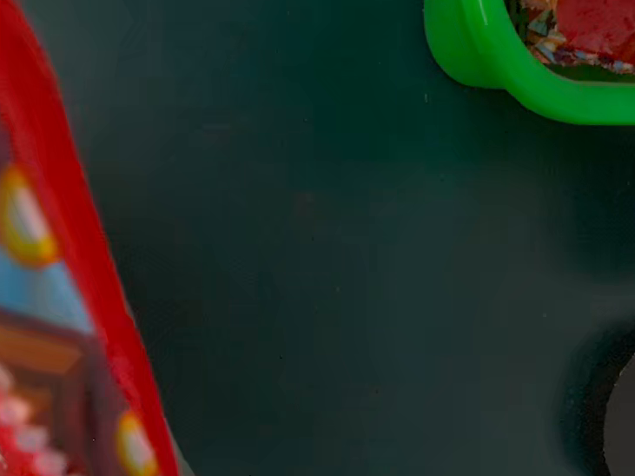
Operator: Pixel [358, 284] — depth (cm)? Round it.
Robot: It's roughly 36cm from the lens.
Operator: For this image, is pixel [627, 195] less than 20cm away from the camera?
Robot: no
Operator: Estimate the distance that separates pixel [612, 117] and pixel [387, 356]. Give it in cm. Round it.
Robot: That's roughly 16cm.
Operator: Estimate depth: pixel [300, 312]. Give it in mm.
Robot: Roughly 348mm.
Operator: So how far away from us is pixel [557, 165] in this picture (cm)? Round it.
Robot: It's 42cm away.
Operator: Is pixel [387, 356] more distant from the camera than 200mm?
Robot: yes
